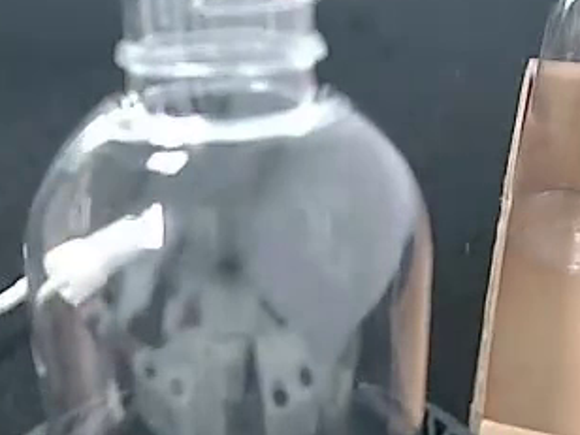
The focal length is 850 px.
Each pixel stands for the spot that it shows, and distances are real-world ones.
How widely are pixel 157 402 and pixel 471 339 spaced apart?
0.155 m

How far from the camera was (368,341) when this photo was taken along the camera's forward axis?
0.126 m

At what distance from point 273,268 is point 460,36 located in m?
0.265

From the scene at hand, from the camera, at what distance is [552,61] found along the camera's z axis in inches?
10.70

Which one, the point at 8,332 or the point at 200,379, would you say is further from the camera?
the point at 8,332

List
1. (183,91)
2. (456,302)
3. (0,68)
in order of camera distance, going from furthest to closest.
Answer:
(0,68) → (456,302) → (183,91)

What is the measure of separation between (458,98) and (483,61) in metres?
0.026

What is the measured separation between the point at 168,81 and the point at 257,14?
15 mm

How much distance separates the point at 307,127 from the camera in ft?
0.392

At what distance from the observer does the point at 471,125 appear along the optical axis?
321 mm

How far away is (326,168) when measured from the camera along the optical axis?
4.75 inches

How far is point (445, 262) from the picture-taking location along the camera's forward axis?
27.6 centimetres

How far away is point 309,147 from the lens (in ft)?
0.391

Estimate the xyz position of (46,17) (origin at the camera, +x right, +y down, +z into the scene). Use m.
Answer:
(-0.109, -0.089, 0.387)

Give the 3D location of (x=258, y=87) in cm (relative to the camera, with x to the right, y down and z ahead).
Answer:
(-0.4, -1.7, 11.6)

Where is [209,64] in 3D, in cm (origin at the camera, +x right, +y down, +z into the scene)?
(-1.1, -2.0, 11.5)

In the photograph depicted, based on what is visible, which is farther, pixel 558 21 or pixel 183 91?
pixel 558 21

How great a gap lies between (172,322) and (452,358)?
0.493ft

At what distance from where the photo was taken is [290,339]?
0.120m

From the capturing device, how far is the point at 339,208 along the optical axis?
0.399 ft

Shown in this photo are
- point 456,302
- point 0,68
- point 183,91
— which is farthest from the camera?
point 0,68

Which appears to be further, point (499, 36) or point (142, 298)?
point (499, 36)

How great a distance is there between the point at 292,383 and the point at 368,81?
237mm
